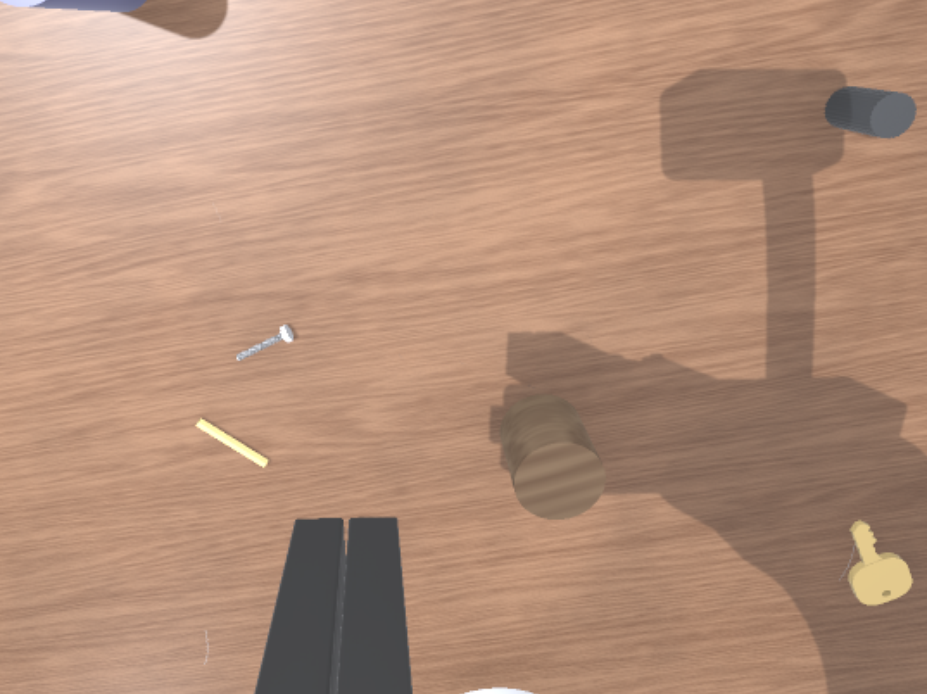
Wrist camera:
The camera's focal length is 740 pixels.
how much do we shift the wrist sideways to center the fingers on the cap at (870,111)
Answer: Right by 17 cm
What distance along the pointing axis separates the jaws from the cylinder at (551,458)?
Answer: 13 cm
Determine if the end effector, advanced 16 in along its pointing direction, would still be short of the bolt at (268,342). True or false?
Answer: False
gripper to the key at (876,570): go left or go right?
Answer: Right
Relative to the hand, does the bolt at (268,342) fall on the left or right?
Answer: Left
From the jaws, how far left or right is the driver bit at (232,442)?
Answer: Left by 6 cm
